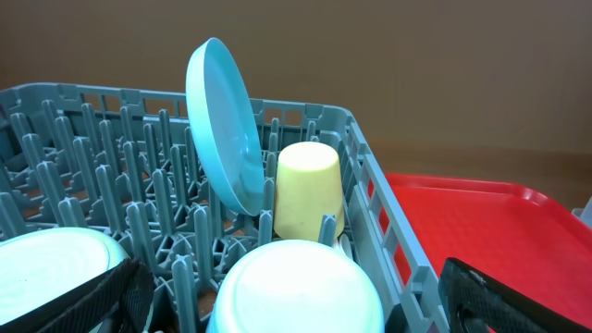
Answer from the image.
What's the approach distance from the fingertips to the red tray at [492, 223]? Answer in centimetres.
26 cm

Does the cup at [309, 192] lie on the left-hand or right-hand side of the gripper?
right

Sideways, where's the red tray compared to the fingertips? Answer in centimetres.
27 cm to the right

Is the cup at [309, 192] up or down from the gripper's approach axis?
down

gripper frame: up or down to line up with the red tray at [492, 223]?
down

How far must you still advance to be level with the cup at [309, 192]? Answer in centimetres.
16 cm

